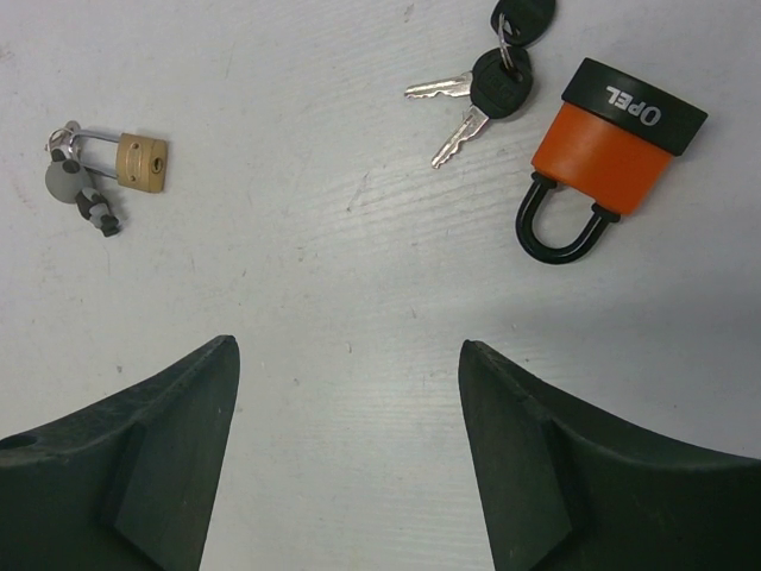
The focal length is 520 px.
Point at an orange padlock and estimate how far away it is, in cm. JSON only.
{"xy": [626, 125], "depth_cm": 17.7}
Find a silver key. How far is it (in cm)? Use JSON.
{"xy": [454, 86], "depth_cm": 22.2}
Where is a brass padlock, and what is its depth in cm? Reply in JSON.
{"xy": [142, 151], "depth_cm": 28.3}
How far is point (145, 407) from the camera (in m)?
0.090
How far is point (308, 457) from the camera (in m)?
0.279
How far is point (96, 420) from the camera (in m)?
0.084
